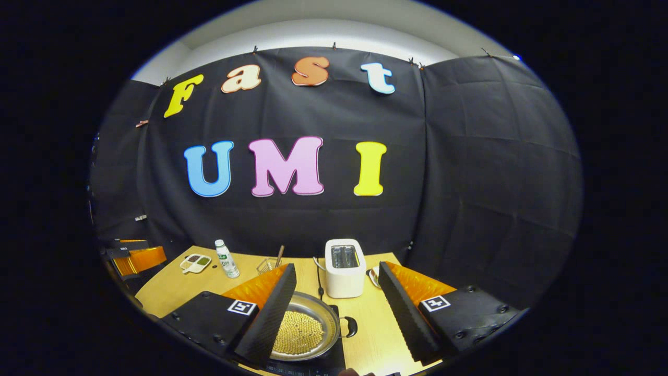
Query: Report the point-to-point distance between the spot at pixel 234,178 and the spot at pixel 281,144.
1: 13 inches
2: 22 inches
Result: 1
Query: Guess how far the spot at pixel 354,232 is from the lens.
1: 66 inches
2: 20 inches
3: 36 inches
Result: 3
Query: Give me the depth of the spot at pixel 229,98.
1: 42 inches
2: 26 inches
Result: 2
